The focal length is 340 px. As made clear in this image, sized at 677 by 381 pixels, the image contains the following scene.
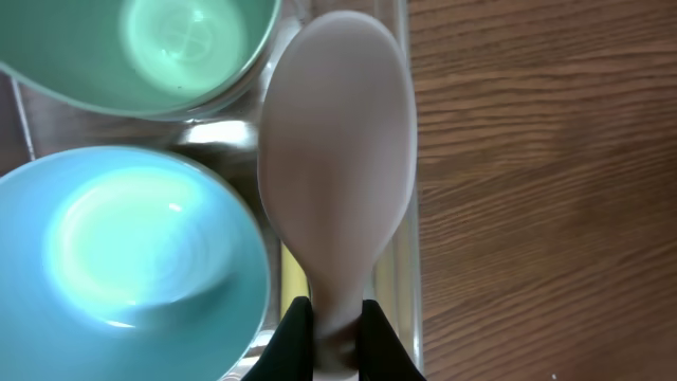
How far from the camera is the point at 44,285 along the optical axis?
16.0 cm

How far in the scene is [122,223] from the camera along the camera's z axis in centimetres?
17.3

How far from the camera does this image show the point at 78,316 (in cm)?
17.0

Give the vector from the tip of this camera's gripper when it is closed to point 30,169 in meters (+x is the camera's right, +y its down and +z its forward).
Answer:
(-0.119, -0.042, 0.036)

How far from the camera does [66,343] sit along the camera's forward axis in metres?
0.162

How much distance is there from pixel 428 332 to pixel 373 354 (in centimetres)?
21.1

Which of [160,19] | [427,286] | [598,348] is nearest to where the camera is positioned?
[160,19]

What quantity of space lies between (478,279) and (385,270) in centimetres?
7.5

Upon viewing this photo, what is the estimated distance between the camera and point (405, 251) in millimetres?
238

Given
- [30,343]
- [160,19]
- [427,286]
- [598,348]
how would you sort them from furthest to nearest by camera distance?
1. [598,348]
2. [427,286]
3. [160,19]
4. [30,343]

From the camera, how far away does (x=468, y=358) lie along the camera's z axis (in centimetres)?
26.5

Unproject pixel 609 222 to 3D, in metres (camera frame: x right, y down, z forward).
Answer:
(0.218, 0.025, 0.275)

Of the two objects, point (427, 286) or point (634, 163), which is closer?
point (427, 286)

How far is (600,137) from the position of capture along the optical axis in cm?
25.9

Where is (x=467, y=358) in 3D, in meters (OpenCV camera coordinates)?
(0.099, 0.129, 0.265)

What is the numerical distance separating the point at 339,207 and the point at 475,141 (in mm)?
184

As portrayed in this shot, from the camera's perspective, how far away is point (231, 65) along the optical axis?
0.609 feet

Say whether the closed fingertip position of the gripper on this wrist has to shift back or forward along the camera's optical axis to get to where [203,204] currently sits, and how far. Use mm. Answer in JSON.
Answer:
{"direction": "forward", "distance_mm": 84}

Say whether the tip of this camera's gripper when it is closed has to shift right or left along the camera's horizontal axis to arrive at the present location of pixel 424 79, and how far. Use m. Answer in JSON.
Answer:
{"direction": "right", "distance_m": 0.056}

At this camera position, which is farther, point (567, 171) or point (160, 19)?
point (567, 171)

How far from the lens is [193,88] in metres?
0.185

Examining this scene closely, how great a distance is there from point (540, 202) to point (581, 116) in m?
0.070

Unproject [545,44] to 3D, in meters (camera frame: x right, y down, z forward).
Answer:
(0.143, -0.102, 0.236)

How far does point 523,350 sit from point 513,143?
16.9 centimetres

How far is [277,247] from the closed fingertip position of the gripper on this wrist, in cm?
12.7

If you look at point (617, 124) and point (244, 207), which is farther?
point (617, 124)
